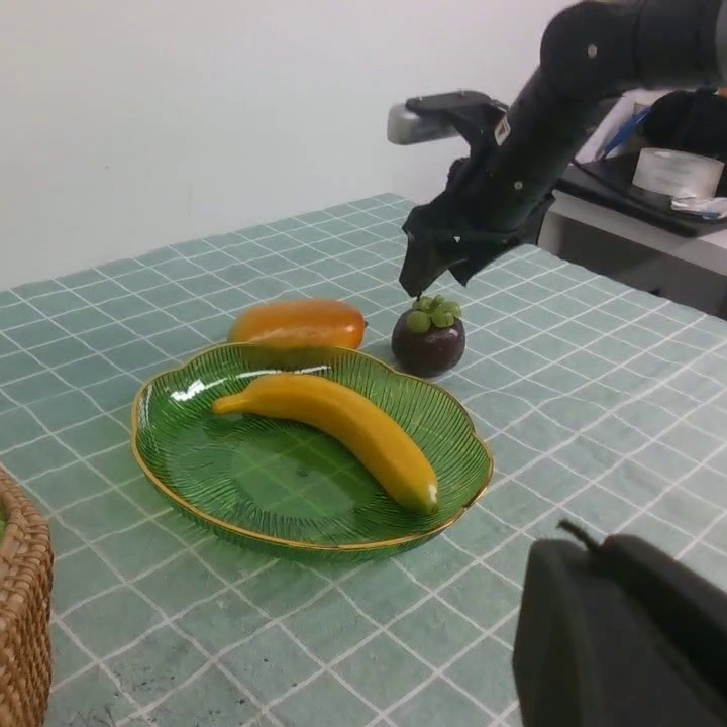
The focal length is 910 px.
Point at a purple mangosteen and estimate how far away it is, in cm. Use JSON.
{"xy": [430, 326], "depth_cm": 77.3}
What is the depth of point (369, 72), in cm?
110.3
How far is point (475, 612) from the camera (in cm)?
55.2
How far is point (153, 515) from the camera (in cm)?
60.4
